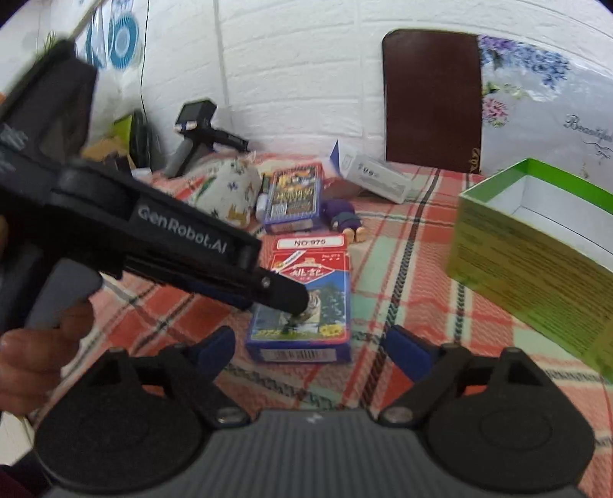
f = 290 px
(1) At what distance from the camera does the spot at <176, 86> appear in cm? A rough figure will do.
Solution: 60
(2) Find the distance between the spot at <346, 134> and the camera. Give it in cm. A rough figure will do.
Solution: 50
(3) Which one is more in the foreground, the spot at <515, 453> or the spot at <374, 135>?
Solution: spot at <515, 453>
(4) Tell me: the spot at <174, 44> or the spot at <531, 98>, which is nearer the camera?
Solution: spot at <531, 98>
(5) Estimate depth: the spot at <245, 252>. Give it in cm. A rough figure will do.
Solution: 11
